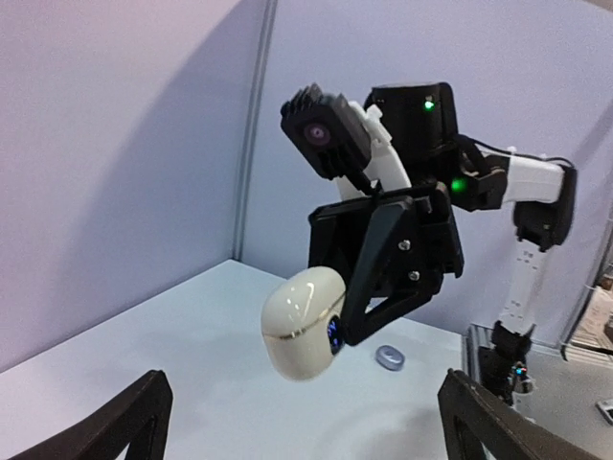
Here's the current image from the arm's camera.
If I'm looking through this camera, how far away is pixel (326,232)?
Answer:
8.0 in
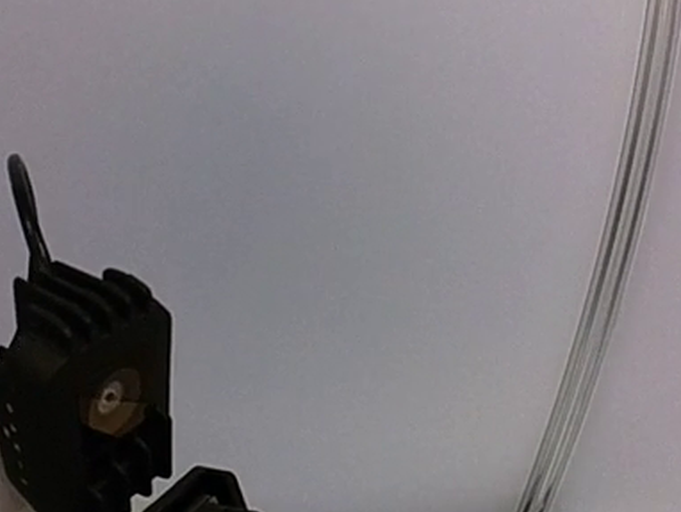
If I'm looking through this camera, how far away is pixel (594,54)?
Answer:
23.1 in
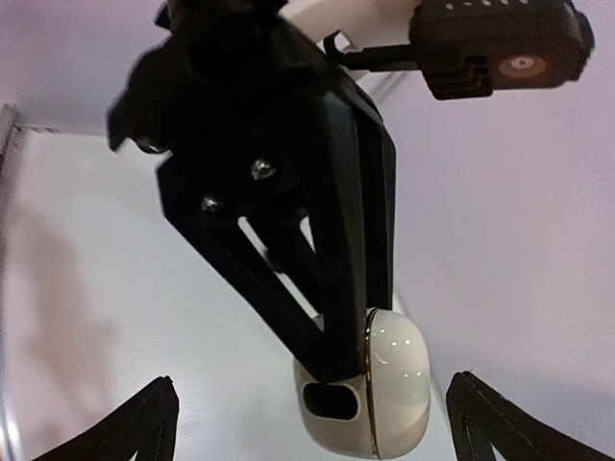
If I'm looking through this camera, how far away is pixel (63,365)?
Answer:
11.1 in
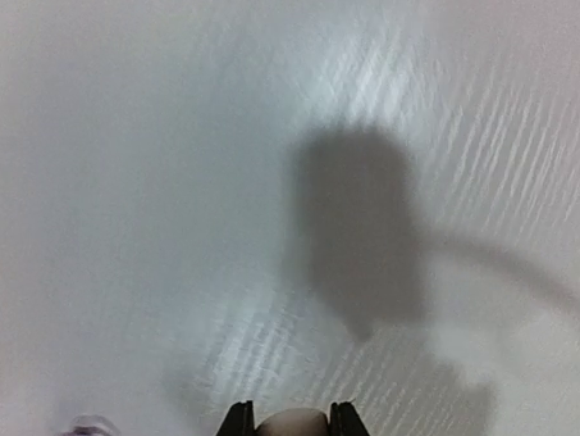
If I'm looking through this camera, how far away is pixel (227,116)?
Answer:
5.4 in
